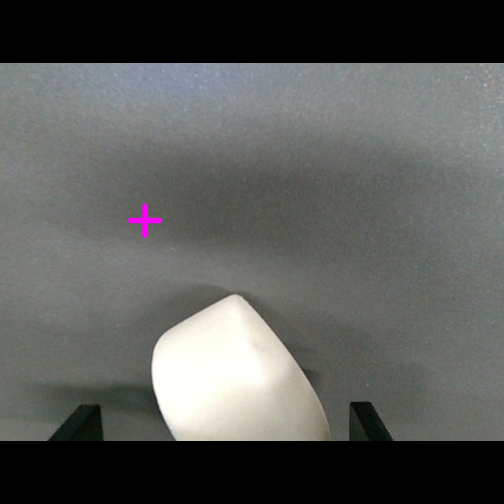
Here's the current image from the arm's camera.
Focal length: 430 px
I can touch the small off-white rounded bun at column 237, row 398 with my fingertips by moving 0.005m to the right, 0.028m up and 0.036m back.
